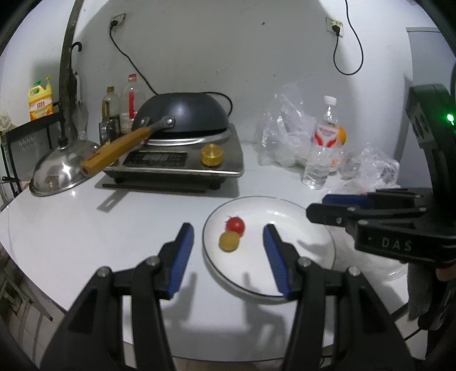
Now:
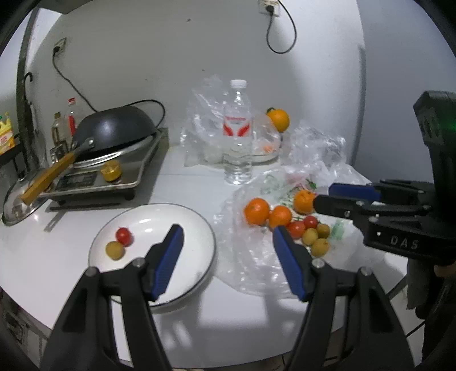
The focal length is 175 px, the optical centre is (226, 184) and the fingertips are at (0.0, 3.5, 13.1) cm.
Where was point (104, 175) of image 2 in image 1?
[202, 159]
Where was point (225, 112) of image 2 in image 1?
[316, 123]
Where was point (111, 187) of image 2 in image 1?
[211, 173]
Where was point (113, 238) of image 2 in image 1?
[224, 227]
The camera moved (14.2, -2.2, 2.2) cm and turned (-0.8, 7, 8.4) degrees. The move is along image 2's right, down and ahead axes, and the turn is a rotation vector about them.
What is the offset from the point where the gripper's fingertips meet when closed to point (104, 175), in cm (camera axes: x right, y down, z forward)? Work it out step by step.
In image 1: (202, 159)
Lens distortion: too large to triangulate
Estimated depth ~ 25.7 cm
Right of the camera ~ -21.9 cm
Down from the camera ~ -1.5 cm
Offset = (right, down, depth) - fingertips = (-21.9, -1.5, 25.7) - (0.0, 3.5, 13.1) = (-21.9, -5.0, 12.6) cm
Between the fingers? no
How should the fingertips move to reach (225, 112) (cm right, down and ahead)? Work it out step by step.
In image 1: (316, 123)
Lens distortion: too large to triangulate
Estimated depth ~ 33.0 cm
Right of the camera ~ -0.1 cm
Down from the camera ~ -14.4 cm
Offset = (right, down, depth) - fingertips = (-0.1, -14.4, 33.0) - (0.0, 3.5, 13.1) = (-0.1, -17.9, 19.9) cm
Between the fingers? no
